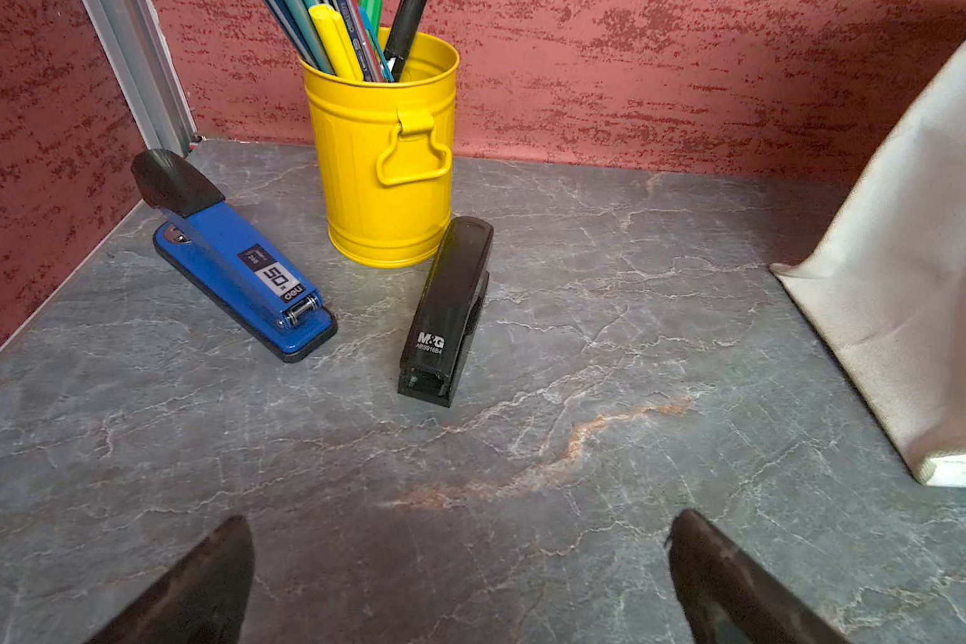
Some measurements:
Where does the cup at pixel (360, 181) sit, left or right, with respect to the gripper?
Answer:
left
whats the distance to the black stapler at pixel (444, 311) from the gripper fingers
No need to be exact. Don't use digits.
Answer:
five inches
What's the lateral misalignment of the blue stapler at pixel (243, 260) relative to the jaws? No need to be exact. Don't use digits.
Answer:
five inches to the left
